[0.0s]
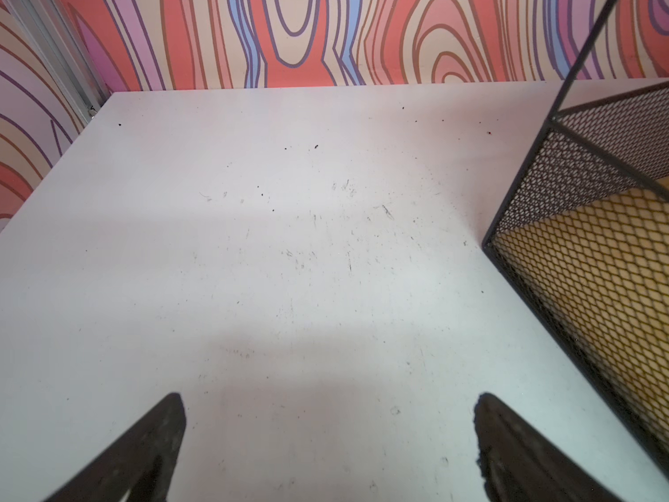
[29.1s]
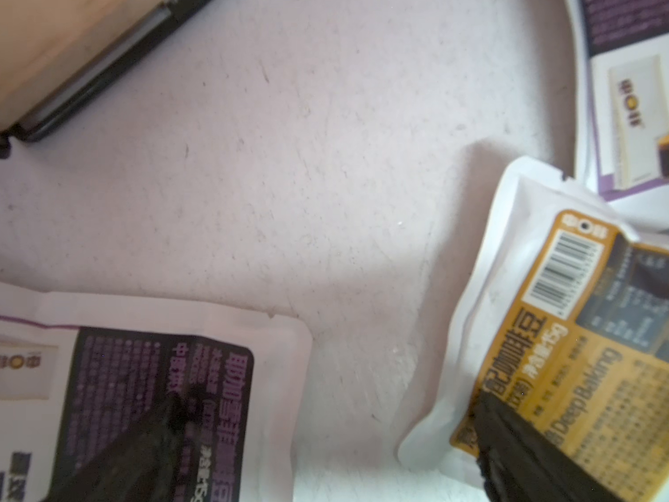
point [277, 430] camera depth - 10 cm
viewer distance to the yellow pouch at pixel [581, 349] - 9 cm
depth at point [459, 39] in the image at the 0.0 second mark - 37 cm
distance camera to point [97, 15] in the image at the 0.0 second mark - 33 cm
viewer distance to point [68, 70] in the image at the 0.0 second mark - 34 cm
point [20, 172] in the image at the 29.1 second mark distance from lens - 9 cm
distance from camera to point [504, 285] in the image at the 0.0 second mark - 20 cm
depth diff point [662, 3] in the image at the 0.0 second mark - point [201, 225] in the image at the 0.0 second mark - 13 cm
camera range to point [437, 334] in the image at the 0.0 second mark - 18 cm
